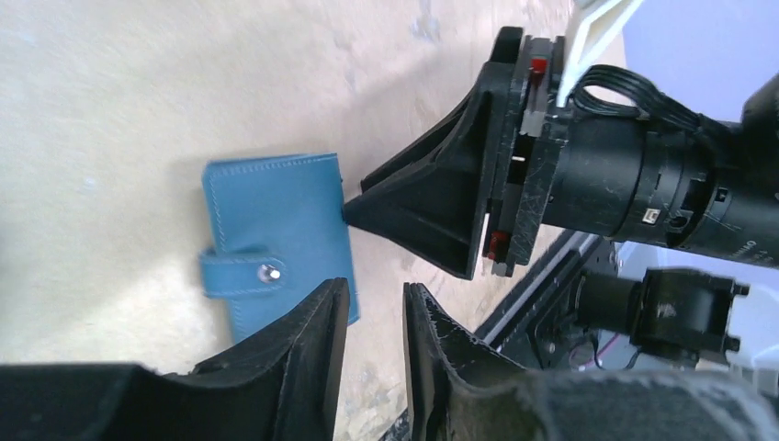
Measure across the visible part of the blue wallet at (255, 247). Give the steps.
True span ≈ 7.9 cm
Edge pixels: (200, 255), (348, 235)
Span in the image = √((348 − 200)² + (255 − 235)²) = 149 px
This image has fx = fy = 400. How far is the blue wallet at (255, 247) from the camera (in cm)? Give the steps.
Depth = focal length × true span ÷ span in the image = 400 × 7.9 ÷ 149 = 21.2 cm
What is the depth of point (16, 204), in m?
0.154
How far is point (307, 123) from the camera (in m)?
0.232
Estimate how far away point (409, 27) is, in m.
0.276
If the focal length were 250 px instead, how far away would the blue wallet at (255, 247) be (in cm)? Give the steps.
Depth = focal length × true span ÷ span in the image = 250 × 7.9 ÷ 149 = 13.3 cm
